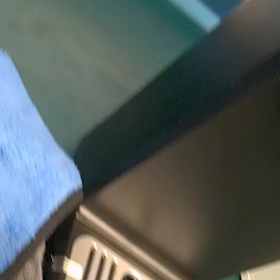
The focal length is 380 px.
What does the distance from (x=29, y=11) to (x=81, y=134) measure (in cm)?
10.6

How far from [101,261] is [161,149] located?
2.96 inches

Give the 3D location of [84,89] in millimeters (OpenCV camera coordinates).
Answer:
(-47, -39, 325)

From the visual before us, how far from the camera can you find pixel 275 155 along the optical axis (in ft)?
0.66

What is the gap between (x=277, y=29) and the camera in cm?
18.2

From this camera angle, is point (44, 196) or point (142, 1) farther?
point (142, 1)

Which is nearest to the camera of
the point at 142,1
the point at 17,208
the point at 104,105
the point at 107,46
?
the point at 17,208

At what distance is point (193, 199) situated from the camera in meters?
0.23

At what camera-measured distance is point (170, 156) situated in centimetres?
20.8

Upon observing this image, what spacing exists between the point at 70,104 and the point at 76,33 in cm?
7.2

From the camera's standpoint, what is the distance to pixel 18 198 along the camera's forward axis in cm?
15.5

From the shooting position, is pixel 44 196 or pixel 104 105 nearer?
pixel 44 196

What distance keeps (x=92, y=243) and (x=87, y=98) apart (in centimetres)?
13.0

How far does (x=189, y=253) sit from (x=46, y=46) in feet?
0.60

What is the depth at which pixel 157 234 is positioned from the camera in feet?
0.82

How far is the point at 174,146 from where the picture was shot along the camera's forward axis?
0.20 meters

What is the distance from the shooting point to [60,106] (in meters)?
0.30

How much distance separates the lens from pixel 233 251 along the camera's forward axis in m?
0.25

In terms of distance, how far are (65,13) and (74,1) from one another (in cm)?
2.0

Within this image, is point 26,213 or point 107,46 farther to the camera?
point 107,46

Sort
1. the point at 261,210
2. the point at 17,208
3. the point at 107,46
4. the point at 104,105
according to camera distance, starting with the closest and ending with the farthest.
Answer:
the point at 17,208
the point at 261,210
the point at 104,105
the point at 107,46

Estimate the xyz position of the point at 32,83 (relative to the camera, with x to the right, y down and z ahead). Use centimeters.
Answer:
(-8.2, -4.0, 28.6)

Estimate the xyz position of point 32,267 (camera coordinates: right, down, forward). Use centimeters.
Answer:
(-5.5, 6.2, 18.7)
